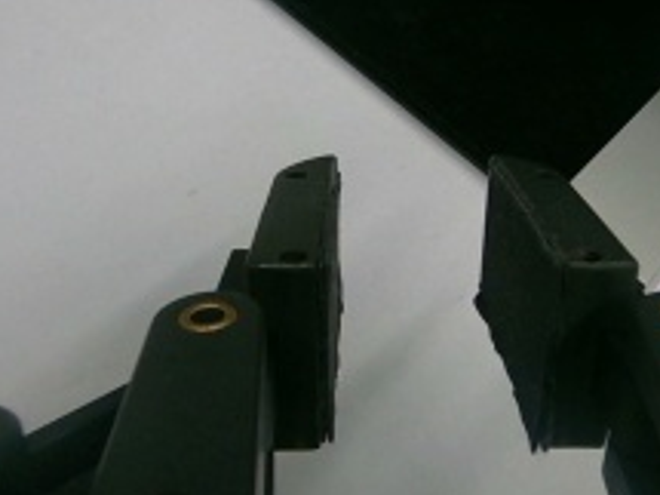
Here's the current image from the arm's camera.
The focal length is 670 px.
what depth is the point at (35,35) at approximately 168 mm
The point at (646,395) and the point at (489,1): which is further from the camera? the point at (489,1)
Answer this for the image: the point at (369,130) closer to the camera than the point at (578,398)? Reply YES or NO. NO
